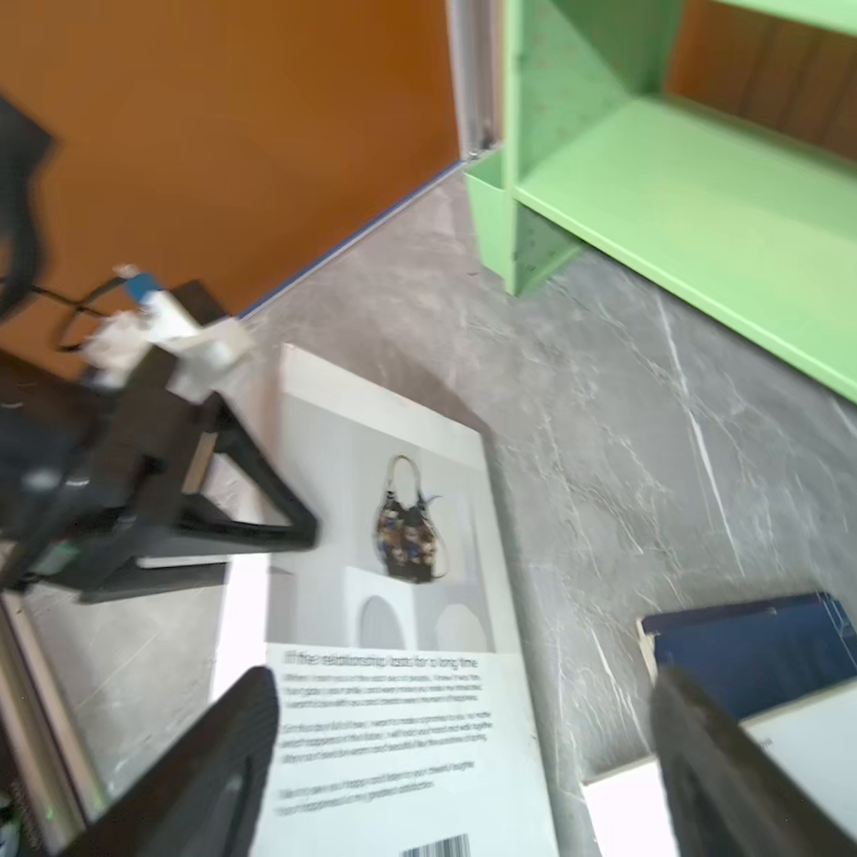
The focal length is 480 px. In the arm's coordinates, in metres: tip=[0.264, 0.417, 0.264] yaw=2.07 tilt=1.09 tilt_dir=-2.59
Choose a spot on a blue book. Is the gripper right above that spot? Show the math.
Blue book: pixel (760, 653)
Going straight down, the gripper lands at: (496, 745)
Error right in the picture ≈ 0.161 m
Error up in the picture ≈ 0.043 m
Picture right, in the arm's axes = (cos(yaw), sin(yaw)) = (cos(2.07), sin(2.07)) = (-0.479, 0.878)
Picture up, in the arm's axes = (-sin(yaw), cos(yaw)) = (-0.878, -0.479)
Move = error right × picture right + error up × picture up = 0.161 × (-0.479, 0.878) + 0.043 × (-0.878, -0.479) = (-0.115, 0.121) m
Target = tip + move = (0.264, 0.417) + (-0.115, 0.121) = (0.149, 0.538) m
Length of the move = √((-0.115)² + 0.121²) = 0.167 m
Lined up (within 0.02 m)? 0.167 ≥ 0.02, so no
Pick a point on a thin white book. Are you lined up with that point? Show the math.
Thin white book: pixel (851, 742)
Going straight down, the gripper lands at: (496, 745)
Error right in the picture ≈ 0.176 m
Error up in the picture ≈ -0.001 m
Picture right, in the arm's axes = (cos(yaw), sin(yaw)) = (cos(2.07), sin(2.07)) = (-0.479, 0.878)
Picture up, in the arm's axes = (-sin(yaw), cos(yaw)) = (-0.878, -0.479)
Move = error right × picture right + error up × picture up = 0.176 × (-0.479, 0.878) + (-0.001) × (-0.878, -0.479) = (-0.083, 0.155) m
Target = tip + move = (0.264, 0.417) + (-0.083, 0.155) = (0.181, 0.572) m
Length of the move = √((-0.083)² + 0.155²) = 0.176 m
Lined up (within 0.02 m)? 0.176 ≥ 0.02, so no
